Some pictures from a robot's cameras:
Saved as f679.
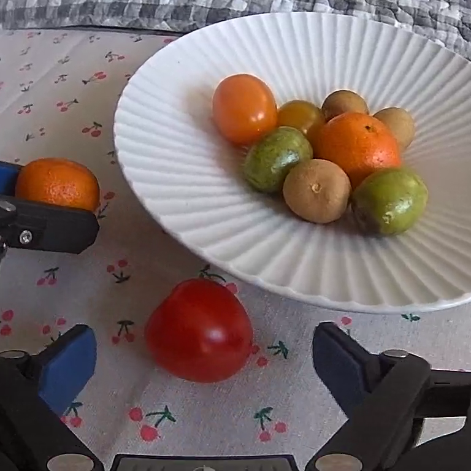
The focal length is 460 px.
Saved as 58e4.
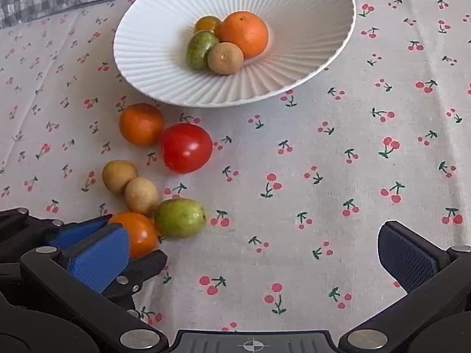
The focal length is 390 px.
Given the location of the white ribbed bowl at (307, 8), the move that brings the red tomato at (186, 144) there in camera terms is 0.10 m right, 0.12 m up and 0.07 m forward.
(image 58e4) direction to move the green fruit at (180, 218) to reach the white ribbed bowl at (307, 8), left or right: right
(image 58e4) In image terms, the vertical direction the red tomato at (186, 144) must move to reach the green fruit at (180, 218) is down.
